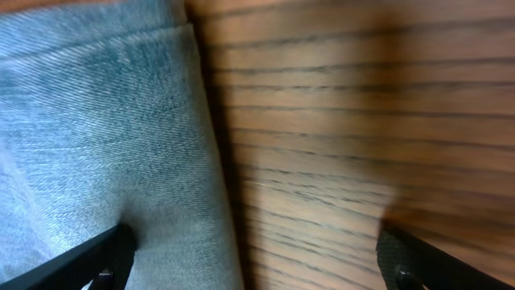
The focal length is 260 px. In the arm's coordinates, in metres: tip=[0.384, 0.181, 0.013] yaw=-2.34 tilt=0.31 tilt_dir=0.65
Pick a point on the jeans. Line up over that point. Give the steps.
Jeans: pixel (109, 161)
Going straight down, the gripper lands at: (269, 207)
Gap right in the picture: about -0.055 m
Gap up in the picture: about 0.025 m
Picture right, in the arm's axes = (cos(yaw), sin(yaw)) = (cos(-2.34), sin(-2.34)) = (-0.696, -0.718)
Picture up, in the arm's axes = (-sin(yaw), cos(yaw)) = (0.718, -0.696)
Move = gap right * picture right + gap up * picture up = -0.055 * (-0.696, -0.718) + 0.025 * (0.718, -0.696) = (0.056, 0.022) m
New position = tip + move = (0.384, 0.181) + (0.056, 0.022) = (0.440, 0.203) m
Distance to move = sqrt(0.056^2 + 0.022^2) = 0.060 m
Already lined up (within 0.02 m)? 0.060 >= 0.02, so no
